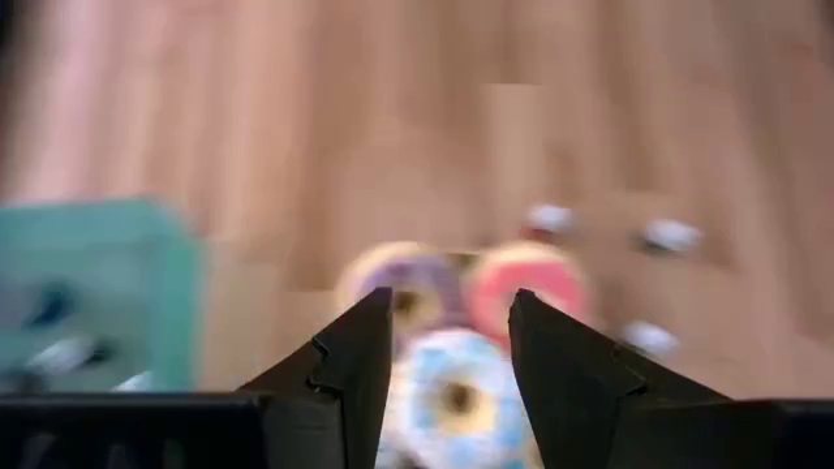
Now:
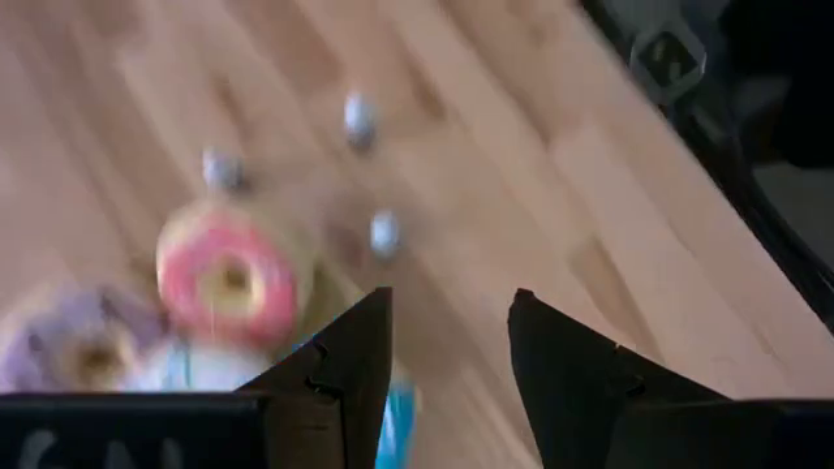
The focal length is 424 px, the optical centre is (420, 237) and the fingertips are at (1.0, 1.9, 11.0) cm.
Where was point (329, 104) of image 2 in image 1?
[641, 204]
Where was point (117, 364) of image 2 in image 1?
[414, 316]
